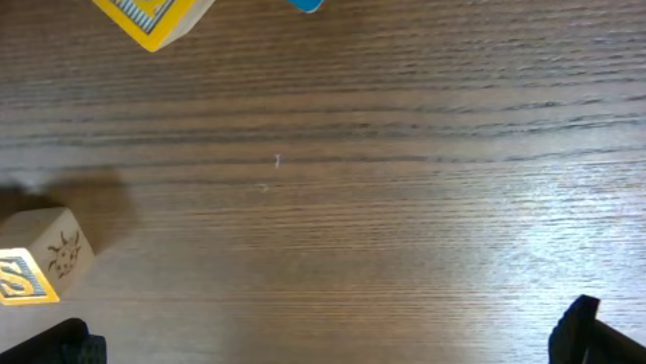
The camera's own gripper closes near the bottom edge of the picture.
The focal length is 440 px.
In which direction and by how much should the end effector translate sideways to align with the yellow-faced cube at (35,255)? Answer in a sentence. -> I need to move sideways to line up with the yellow-faced cube at (35,255), and the move is 11.1 cm left.
How much reach is still needed along the approach axis to get level with the yellow-faced cube at (35,255)? Answer in a sentence. -> Looking down the gripper's axis, the fingertips are behind the yellow-faced cube at (35,255) by 7.8 cm.
